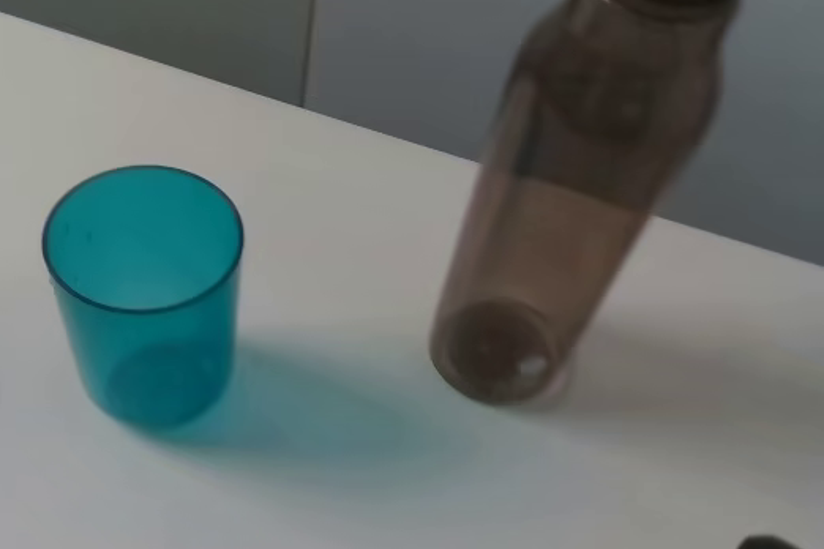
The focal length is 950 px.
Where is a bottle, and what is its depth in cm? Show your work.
Position in the image: (572, 197)
Opposite edges: (492, 131), (665, 188)
Span in pixels = sqrt((665 - 492)^2 + (188 - 131)^2) = 182 px
True span: about 6.1 cm
Distance from the camera = focal length * true span / span in pixels = 950 * 6.1 / 182 = 31.8 cm
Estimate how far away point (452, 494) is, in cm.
40.8
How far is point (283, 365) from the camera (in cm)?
43.8
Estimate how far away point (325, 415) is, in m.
0.425
